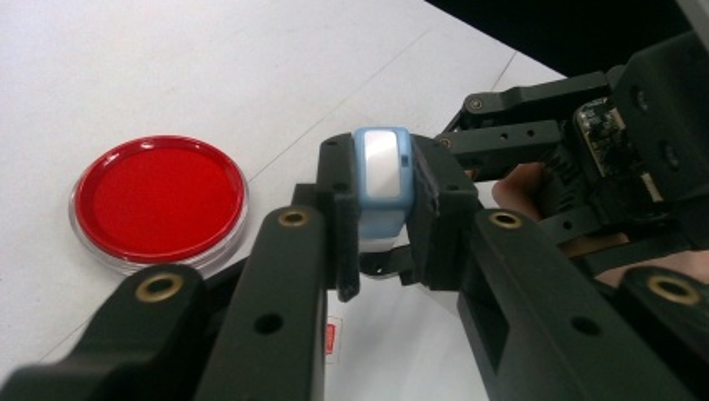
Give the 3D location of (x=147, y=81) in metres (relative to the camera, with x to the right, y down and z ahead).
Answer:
(-0.137, -0.079, 0.240)

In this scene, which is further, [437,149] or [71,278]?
[71,278]

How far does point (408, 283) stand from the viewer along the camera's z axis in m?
0.138

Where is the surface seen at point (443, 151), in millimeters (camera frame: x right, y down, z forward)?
(26, -14, 104)

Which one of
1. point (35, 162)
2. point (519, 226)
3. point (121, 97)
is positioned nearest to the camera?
point (519, 226)

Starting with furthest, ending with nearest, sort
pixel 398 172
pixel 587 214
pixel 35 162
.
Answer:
pixel 35 162, pixel 587 214, pixel 398 172

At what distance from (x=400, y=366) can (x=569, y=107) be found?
0.447ft

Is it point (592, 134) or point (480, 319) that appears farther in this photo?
point (592, 134)

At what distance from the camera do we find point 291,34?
1.056ft

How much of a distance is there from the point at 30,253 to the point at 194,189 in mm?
73

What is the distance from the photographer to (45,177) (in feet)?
0.594

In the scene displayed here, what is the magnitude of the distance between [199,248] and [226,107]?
0.383 ft

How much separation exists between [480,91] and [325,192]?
310 mm

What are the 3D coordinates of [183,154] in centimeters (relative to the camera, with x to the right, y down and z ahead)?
(-9.2, -2.5, 19.5)

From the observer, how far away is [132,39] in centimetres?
26.1

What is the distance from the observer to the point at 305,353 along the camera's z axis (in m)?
0.048

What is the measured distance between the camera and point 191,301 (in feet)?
0.193

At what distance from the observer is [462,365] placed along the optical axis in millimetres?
182

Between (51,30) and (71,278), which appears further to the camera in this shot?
(51,30)

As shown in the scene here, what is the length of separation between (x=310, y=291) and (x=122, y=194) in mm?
154

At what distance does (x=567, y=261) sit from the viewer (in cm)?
6.6

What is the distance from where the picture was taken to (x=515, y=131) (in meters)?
0.139

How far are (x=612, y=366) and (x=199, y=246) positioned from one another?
160 mm
